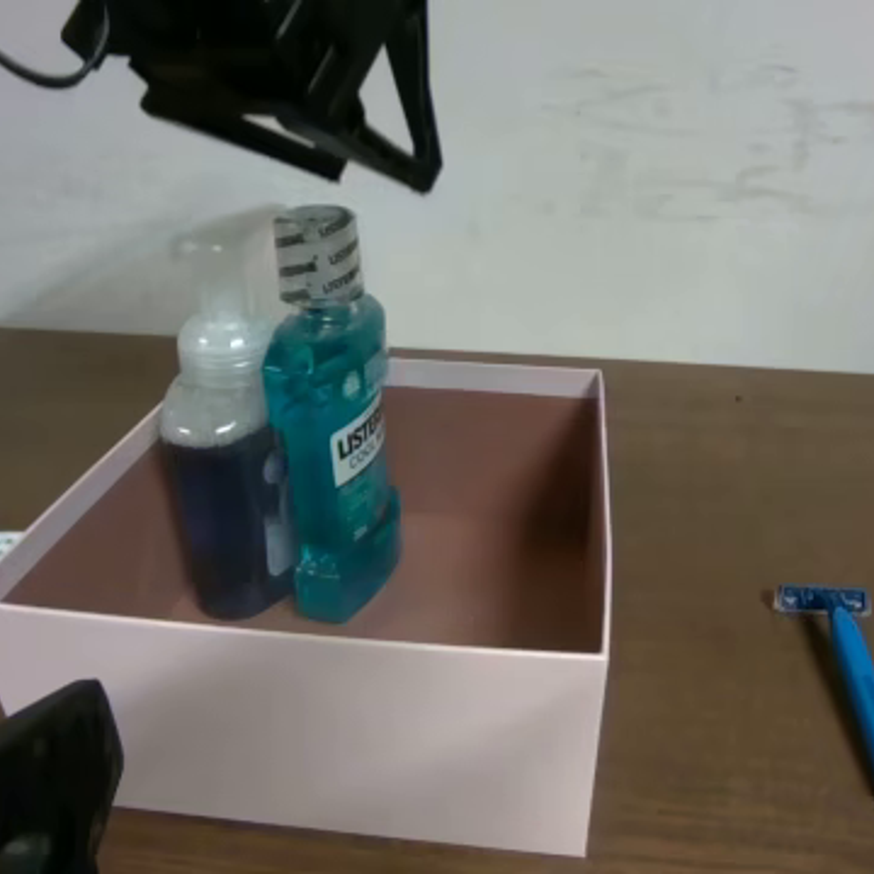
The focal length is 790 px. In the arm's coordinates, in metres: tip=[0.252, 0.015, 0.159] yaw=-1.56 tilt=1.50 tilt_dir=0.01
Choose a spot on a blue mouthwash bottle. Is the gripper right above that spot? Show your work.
Blue mouthwash bottle: pixel (326, 360)
Spot straight below the gripper: below the image
Offset right in the image ≈ -0.066 m
Offset up in the image ≈ 0.212 m
Image right, in the arm's axes = (cos(yaw), sin(yaw)) = (cos(-1.56), sin(-1.56)) = (0.011, -1.000)
Image up, in the arm's axes = (-sin(yaw), cos(yaw)) = (1.000, 0.011)
Move = offset right · image right + offset up · image up = -0.066 · (0.011, -1.000) + 0.212 · (1.000, 0.011) = (0.211, 0.068) m
Goal = tip + move = (0.252, 0.015) + (0.211, 0.068) = (0.463, 0.083) m
Distance to move = √(0.211² + 0.068²) = 0.222 m
Lined up (within 0.02 m)? 0.222 ≥ 0.02, so no
